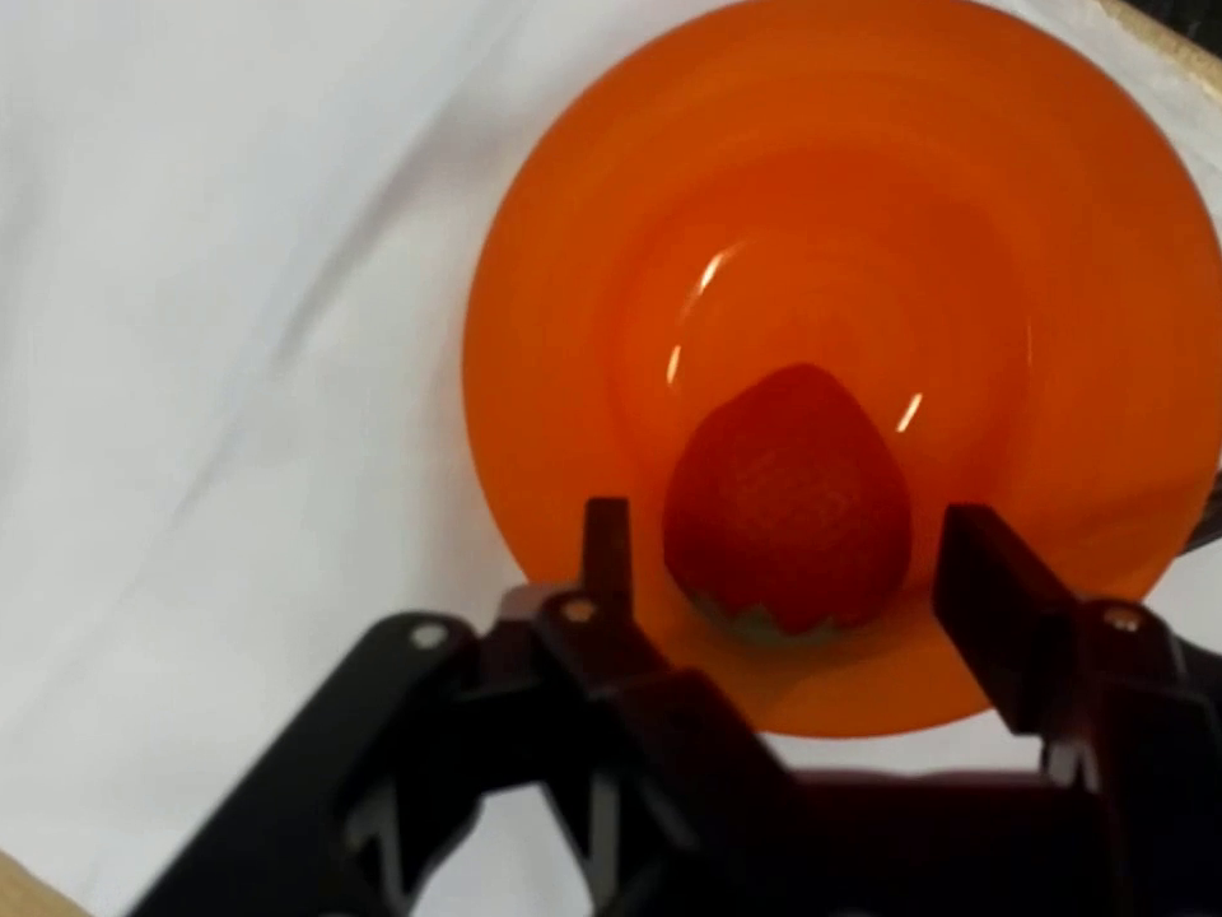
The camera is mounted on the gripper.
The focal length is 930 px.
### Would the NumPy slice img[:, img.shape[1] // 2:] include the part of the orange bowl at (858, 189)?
yes

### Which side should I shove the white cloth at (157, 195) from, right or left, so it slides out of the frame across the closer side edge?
right

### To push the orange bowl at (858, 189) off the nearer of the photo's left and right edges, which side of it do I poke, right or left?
left

